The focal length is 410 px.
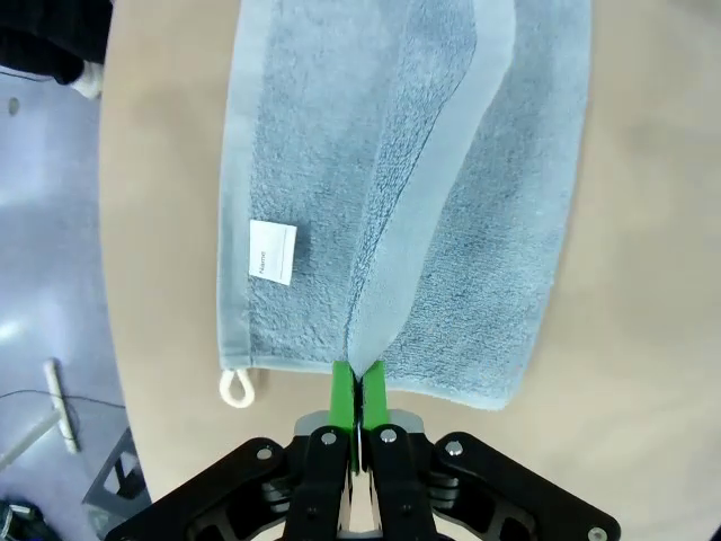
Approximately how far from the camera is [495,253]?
8.24 inches

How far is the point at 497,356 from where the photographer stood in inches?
8.87

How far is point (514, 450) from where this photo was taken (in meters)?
0.243

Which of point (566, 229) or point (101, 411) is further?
point (101, 411)

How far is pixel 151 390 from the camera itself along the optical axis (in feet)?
0.853

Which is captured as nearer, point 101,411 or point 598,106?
point 598,106

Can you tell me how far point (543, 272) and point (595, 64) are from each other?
0.122 metres

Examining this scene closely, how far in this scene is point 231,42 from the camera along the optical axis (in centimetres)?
19.3

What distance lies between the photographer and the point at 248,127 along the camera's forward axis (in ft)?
0.671

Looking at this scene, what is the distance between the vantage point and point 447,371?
0.230 metres

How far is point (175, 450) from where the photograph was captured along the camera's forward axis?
10.77 inches

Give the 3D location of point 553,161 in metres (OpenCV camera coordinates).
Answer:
(0.103, -0.062, 0.194)

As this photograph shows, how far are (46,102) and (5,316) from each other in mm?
997

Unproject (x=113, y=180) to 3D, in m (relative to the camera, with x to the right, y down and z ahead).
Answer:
(-0.155, -0.062, 0.222)

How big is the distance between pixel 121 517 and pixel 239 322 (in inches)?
52.09

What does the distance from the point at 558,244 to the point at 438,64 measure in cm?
11.4

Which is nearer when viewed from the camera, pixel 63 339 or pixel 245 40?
pixel 245 40
